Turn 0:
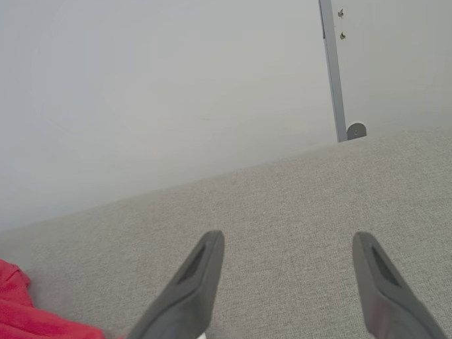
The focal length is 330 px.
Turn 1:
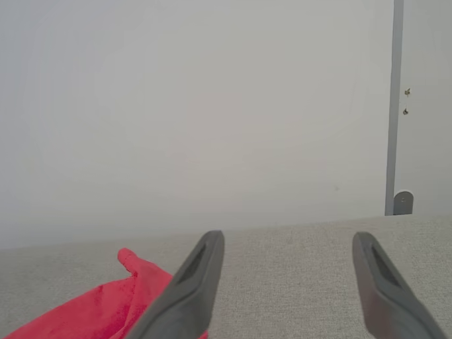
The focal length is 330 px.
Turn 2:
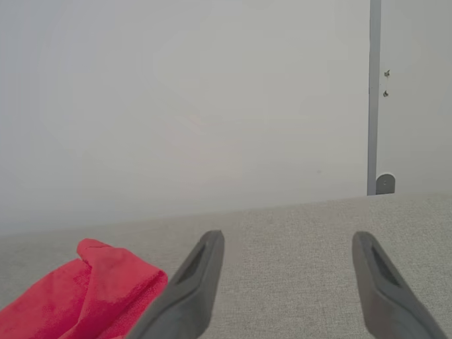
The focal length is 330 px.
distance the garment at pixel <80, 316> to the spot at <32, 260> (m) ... 0.239
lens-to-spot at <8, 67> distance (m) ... 0.606
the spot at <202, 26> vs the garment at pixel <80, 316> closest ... garment at pixel <80, 316>
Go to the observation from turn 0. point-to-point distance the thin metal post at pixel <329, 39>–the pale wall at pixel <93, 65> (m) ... 0.394
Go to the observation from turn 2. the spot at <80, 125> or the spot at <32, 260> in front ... spot at <32, 260>
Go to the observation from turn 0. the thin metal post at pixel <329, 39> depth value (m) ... 0.569
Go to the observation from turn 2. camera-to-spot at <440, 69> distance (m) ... 0.565
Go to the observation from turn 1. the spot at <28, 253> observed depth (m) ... 0.570
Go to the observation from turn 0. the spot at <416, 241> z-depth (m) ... 0.264
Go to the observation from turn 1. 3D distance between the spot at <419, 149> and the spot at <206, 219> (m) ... 0.463
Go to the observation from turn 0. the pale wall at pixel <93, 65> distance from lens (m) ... 0.567
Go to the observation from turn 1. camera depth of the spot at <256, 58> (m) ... 0.546
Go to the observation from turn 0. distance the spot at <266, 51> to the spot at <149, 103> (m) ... 0.218
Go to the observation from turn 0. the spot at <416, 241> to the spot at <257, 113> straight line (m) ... 0.401
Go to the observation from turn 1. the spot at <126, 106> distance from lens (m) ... 0.611
